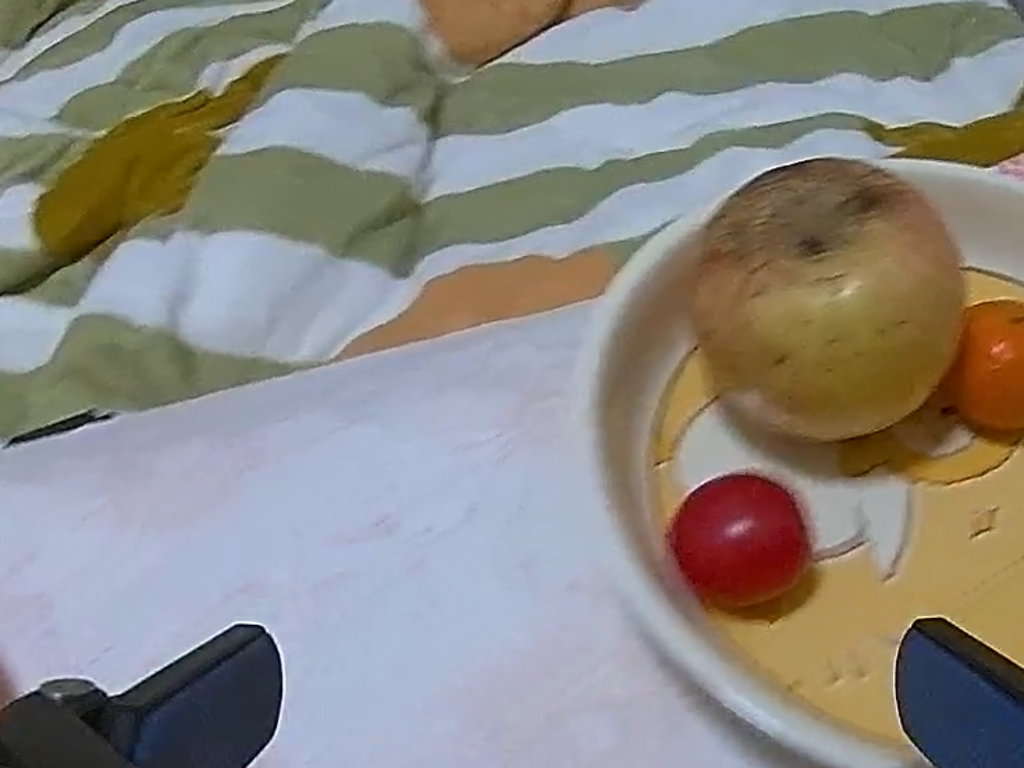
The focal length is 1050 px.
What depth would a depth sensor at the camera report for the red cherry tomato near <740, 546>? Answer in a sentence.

It's 23.0 cm away.

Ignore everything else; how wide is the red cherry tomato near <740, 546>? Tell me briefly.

Around 3.1 cm across.

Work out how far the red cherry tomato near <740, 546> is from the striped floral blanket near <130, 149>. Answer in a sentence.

It's about 58.8 cm.

